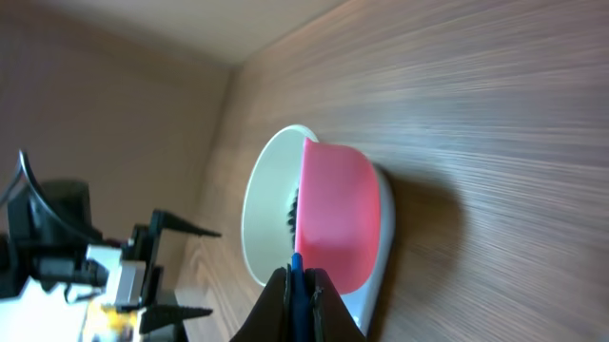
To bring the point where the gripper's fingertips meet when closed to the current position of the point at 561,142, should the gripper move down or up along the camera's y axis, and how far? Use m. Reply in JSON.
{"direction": "up", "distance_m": 0.054}

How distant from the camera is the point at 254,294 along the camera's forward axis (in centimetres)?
54.1

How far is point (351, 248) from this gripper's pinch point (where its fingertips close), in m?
0.039

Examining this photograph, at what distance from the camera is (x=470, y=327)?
23.2cm

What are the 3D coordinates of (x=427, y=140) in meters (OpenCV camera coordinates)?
(0.124, -0.030, 0.302)

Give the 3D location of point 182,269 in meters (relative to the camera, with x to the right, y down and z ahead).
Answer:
(-0.398, 0.331, 1.027)

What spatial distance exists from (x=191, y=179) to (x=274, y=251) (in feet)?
2.360

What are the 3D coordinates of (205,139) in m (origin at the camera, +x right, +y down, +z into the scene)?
(-0.315, -0.103, 1.009)

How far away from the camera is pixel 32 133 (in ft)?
2.622

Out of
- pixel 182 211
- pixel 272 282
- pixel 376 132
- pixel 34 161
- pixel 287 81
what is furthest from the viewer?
pixel 182 211

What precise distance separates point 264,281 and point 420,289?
0.149 m

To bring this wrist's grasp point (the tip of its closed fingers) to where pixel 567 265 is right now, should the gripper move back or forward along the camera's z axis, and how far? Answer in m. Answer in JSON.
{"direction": "forward", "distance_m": 0.097}

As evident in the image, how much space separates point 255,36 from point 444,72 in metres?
0.543

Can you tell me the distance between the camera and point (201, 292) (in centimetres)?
80.6

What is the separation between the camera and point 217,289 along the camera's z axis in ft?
2.309

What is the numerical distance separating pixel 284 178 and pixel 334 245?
0.907 ft

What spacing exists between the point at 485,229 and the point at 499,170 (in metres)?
0.047

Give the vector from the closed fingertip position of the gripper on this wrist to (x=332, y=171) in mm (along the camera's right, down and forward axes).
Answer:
(14, -34, 43)

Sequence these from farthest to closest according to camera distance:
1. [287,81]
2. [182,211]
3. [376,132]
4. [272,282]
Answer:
[182,211]
[287,81]
[376,132]
[272,282]

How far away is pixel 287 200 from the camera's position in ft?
1.333

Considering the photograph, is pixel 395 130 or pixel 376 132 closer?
pixel 395 130

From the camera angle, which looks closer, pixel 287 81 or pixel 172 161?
pixel 287 81

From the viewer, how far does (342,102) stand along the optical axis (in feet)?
1.452

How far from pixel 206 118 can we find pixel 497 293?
3.075 feet

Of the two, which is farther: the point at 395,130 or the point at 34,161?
the point at 34,161

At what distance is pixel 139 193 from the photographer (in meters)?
0.935

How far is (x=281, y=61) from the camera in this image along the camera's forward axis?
2.217 feet
